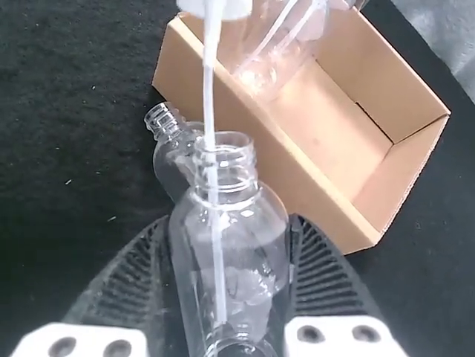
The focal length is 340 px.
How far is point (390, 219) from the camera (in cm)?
18.2
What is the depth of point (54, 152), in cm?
17.3
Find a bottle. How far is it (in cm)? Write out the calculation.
Pixel: (253, 219)
Edges: (171, 244), (287, 244)
Size in the image = 287 - 171 = 116 px
Physical size ≈ 4.1 cm
Distance = focal length × physical size / size in the image = 340 × 4.1 / 116 = 12.0 cm
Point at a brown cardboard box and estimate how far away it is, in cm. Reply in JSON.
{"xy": [346, 137], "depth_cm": 26.6}
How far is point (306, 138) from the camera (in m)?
0.248
